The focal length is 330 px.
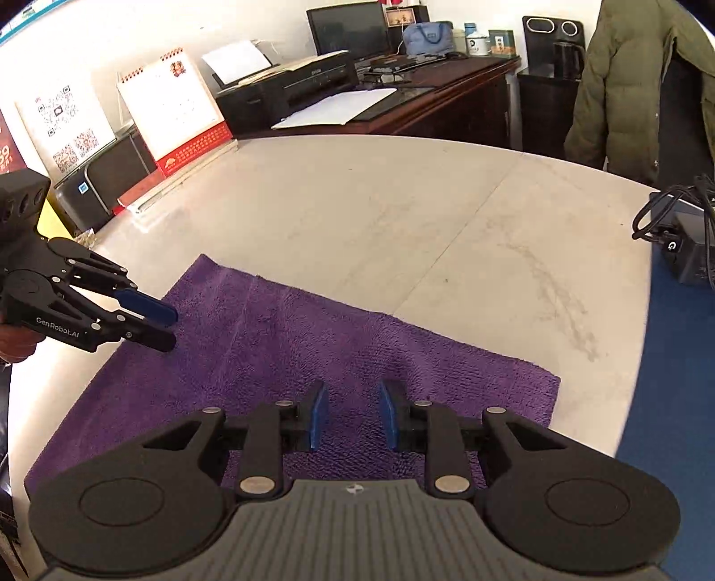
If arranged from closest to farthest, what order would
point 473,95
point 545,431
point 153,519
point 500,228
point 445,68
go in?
point 153,519 < point 545,431 < point 500,228 < point 445,68 < point 473,95

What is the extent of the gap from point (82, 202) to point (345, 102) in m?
0.700

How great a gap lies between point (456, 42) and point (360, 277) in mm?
1732

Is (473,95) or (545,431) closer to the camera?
(545,431)

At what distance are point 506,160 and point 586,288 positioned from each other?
0.204m

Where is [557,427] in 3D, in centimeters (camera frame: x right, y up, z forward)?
(9.9, -5.9, 13.4)

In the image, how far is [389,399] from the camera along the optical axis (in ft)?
0.357

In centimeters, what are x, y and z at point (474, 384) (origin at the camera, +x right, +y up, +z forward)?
(6.0, -3.8, 15.8)

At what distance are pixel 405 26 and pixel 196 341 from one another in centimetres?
188.0

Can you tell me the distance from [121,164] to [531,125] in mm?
1578

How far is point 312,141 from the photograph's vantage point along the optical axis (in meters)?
0.515

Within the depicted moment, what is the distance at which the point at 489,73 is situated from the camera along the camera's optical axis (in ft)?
3.044

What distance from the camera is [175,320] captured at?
0.859 ft

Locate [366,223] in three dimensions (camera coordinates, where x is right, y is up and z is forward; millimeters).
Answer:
(10, 76, 292)

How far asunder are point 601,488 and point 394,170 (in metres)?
0.364

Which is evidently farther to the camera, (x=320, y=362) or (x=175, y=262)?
(x=175, y=262)

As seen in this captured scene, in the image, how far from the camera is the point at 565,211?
0.238m

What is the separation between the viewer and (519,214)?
24.9 centimetres

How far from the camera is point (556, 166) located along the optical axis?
0.954 ft

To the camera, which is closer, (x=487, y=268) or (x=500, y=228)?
(x=487, y=268)

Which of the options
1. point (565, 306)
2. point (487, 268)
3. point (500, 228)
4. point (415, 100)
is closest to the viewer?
point (565, 306)

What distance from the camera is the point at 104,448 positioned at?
18.9 centimetres

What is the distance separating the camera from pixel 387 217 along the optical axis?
29.0cm
